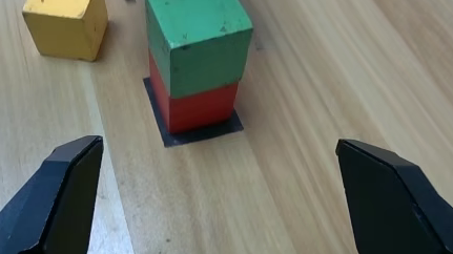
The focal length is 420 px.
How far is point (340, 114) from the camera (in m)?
0.259
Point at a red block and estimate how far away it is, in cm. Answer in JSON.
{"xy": [206, 108], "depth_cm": 23.3}
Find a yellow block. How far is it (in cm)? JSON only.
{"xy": [63, 11], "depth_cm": 24.5}
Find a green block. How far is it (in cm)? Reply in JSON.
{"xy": [199, 26], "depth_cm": 18.5}
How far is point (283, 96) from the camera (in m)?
0.265
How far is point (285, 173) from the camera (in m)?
0.237
